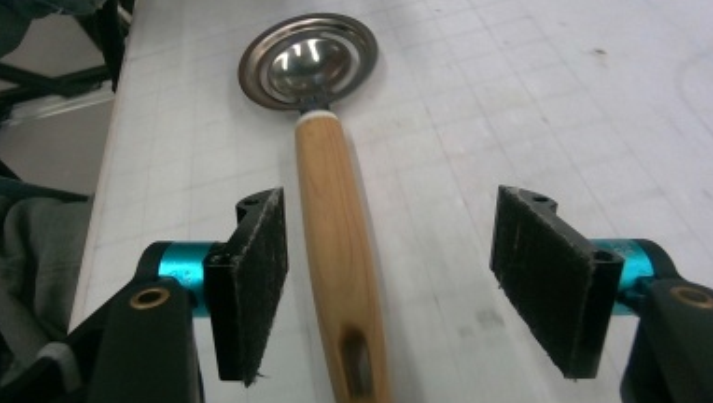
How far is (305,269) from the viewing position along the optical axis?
0.16 m

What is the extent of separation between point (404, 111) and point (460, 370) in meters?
0.12

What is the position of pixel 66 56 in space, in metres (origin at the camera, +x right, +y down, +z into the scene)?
(-1.027, -0.512, 1.405)

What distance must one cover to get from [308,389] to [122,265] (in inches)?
3.98

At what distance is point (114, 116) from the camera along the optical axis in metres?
0.23

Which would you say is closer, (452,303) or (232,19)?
(452,303)

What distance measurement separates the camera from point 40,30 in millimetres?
1525

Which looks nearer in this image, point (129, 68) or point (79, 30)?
point (129, 68)

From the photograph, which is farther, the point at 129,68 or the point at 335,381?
the point at 129,68

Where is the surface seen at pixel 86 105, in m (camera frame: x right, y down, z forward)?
(-0.863, -0.308, 1.274)

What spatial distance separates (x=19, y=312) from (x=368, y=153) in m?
0.24

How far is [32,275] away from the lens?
0.27 metres

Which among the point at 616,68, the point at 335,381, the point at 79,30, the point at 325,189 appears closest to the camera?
the point at 335,381

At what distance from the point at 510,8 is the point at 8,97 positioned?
1604mm

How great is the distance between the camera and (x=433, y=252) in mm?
157

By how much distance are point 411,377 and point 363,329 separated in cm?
2.4

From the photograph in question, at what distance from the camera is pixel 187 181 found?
0.20 metres

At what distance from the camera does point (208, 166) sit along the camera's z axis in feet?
0.65

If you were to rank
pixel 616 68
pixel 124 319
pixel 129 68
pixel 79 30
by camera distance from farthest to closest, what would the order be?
pixel 79 30 > pixel 129 68 > pixel 616 68 > pixel 124 319

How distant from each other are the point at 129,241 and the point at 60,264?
0.14 m

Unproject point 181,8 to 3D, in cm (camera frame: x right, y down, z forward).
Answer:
(-12.4, -13.7, 28.5)

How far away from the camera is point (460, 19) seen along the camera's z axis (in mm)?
229

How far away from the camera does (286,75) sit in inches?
8.37
